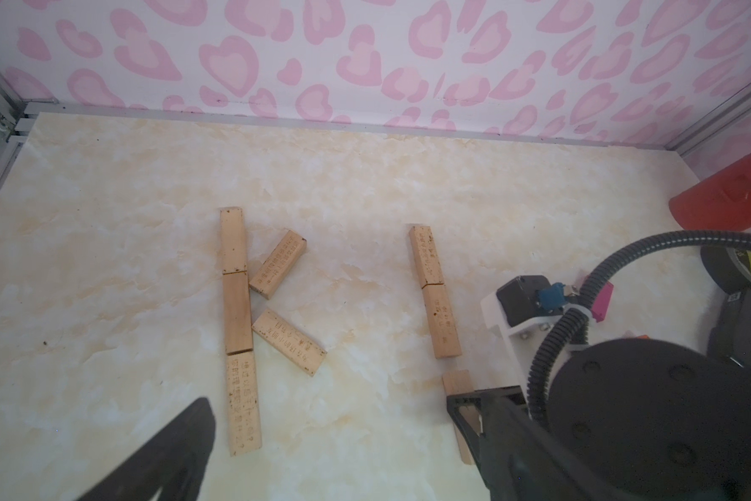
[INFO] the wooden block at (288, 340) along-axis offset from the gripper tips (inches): 5.8
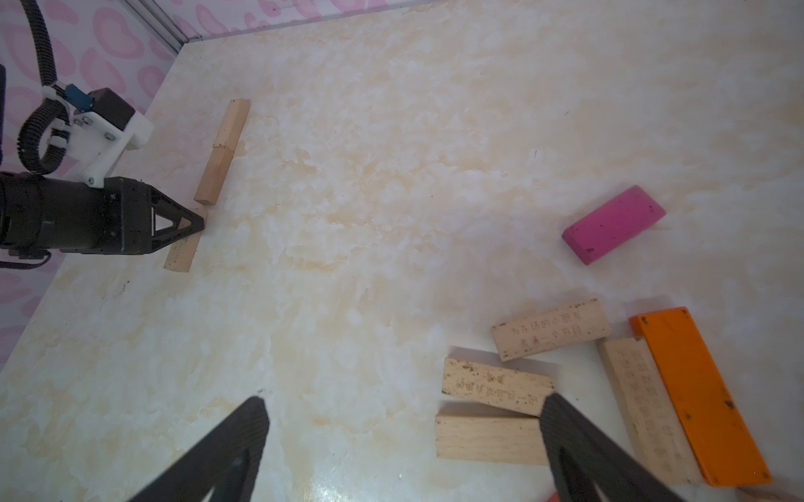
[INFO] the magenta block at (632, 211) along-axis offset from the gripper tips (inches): 5.4
